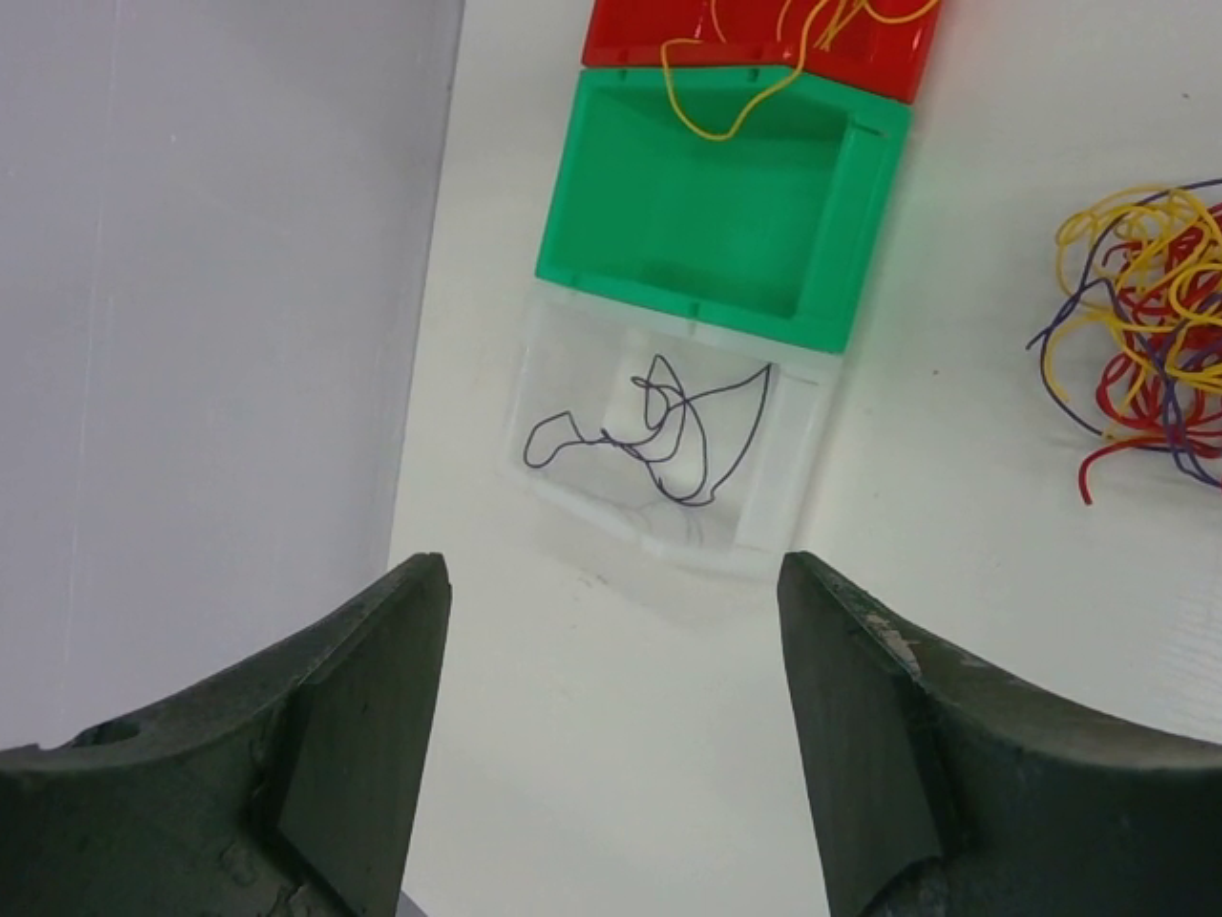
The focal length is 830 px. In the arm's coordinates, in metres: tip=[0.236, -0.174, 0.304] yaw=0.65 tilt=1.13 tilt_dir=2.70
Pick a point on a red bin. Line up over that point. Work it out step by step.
Red bin: pixel (875, 52)
Where the gripper would land: (1080, 526)
Gap right in the image ~ -0.065 m
Gap up in the image ~ 0.218 m
Image right, in the arm's axes = (cos(yaw), sin(yaw)) = (cos(0.65), sin(0.65)) = (0.796, 0.605)
Image up, in the arm's axes = (-sin(yaw), cos(yaw)) = (-0.605, 0.796)
Move = gap right * image right + gap up * image up = -0.065 * (0.796, 0.605) + 0.218 * (-0.605, 0.796) = (-0.184, 0.134) m
Goal = tip + move = (0.236, -0.174) + (-0.184, 0.134) = (0.052, -0.040) m
Length of the move = sqrt((-0.184)**2 + 0.134**2) = 0.228 m
Lined up to begin with (within 0.02 m)? 0.228 >= 0.02, so no
